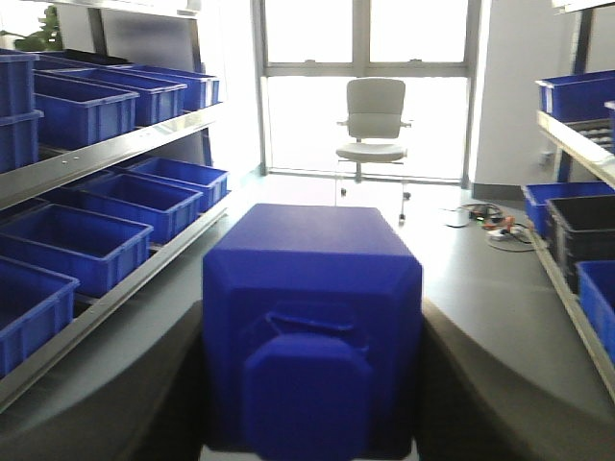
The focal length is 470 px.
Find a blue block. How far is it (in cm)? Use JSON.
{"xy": [313, 289], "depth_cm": 8.9}
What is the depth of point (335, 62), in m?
3.807
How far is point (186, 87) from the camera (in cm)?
229.7
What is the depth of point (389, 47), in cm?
368.9
